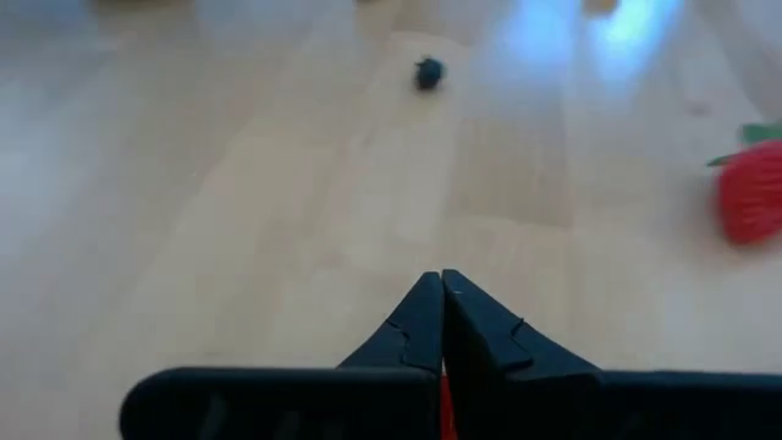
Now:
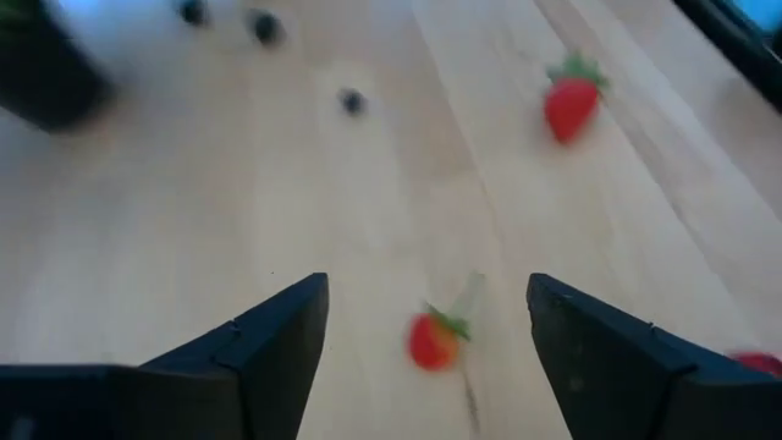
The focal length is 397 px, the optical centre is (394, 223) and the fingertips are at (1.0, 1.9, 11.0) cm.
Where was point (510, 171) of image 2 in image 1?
[628, 248]
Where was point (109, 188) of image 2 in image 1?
[81, 65]
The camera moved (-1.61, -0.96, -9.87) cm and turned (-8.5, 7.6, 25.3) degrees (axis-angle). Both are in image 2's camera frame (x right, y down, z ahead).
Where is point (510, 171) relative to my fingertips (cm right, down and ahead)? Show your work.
Match in image 1: (628, 248)
Lens distortion: small
With the camera's turn undone = (628, 248) rotated by (8.5, -7.6, -25.3) degrees = (543, 104)
Disparity in y = 104 - 171 = -67 px
Pixels from centre = 104 - 223 = -119 px
Depth = (focal length · move down - pixels from centre · move ahead) / disparity = (397 · (-0.96) - (-119) · (-9.87)) / (-67) = (-381.12 - 1174.53) / (-67) = -1555.65 / (-67) = 23.2 cm
Right of the camera = (x - centre x) · depth / focal length = (510 - 394) · 23.2 / 397 = 6.8 cm
Down from the camera = (y - centre y) · depth / focal length = (171 - 223) · 23.2 / 397 = -3.0 cm
From the fingertips = (right, down, depth) - fingertips = (6.8, -3.0, 23.2) - (1.0, 1.9, 11.0) = (5.8, -4.9, 12.2) cm
Would the fingertips close on that exact spot? no
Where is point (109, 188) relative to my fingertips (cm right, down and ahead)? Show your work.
Match in image 1: (81, 65)
Lens distortion: small
With the camera's turn undone = (81, 65) rotated by (8.5, -7.6, -25.3) degrees = (-95, 163)
Disparity in x = -95 - 109 = -204 px
Pixels from centre = -95 - 394 = -489 px
Depth = (focal length · move right - pixels from centre · move ahead) / disparity = (397 · (-1.61) - (-489) · (-9.87)) / (-204) = (-639.17 - 4826.43) / (-204) = -5465.6 / (-204) = 26.8 cm
Right of the camera ≈ -19.5 cm
Down from the camera ≈ -2.4 cm
From the fingertips = (right, down, depth) - fingertips = (-19.5, -2.4, 26.8) - (1.0, 1.9, 11.0) = (-20.5, -4.3, 15.8) cm
Would the fingertips close on that exact spot? no
